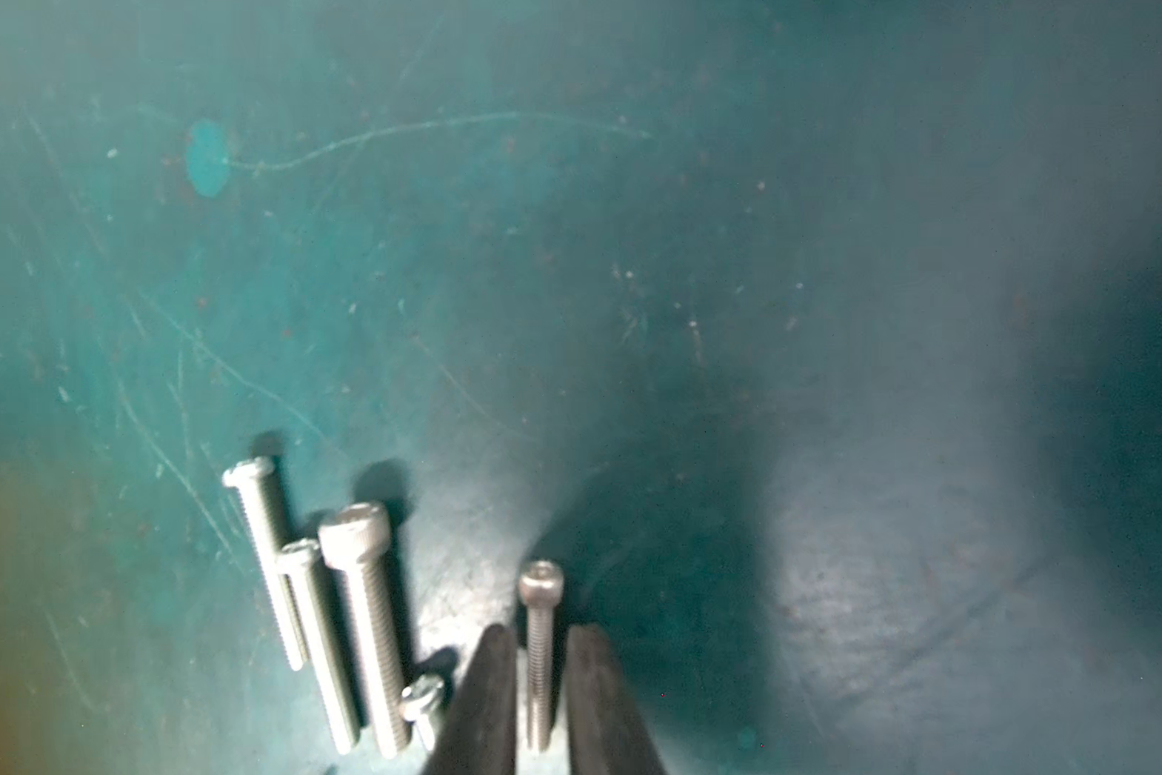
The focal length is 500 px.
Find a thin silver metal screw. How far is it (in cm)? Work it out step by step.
Location: (301, 558)
Edge pixels: (295, 541), (343, 754)
Apparent size = sqrt((343 - 295)**2 + (754 - 541)**2) = 218 px
Physical size ~ 4.6 cm
Distance from the camera = focal length * physical size / apparent size = 500 * 4.6 / 218 = 10.6 cm
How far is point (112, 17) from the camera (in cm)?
11.1
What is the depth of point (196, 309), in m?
0.112
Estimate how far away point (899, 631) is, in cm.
8.6
